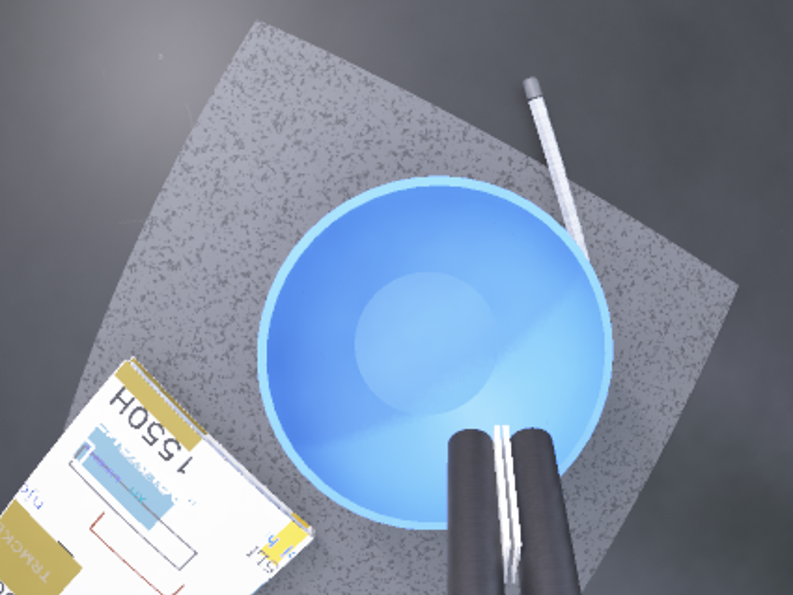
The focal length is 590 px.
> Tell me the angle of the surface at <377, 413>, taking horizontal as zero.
34 deg
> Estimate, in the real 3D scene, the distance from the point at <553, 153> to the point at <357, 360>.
12.9 cm
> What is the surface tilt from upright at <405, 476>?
38 deg
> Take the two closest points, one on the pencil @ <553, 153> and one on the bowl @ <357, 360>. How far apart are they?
2.8 cm
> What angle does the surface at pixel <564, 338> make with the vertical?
36 deg
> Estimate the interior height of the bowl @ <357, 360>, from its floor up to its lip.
4.6 cm
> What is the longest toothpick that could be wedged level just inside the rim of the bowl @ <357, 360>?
12.9 cm
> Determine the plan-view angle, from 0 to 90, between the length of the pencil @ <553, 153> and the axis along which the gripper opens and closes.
74 deg
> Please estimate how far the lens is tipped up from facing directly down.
5 deg
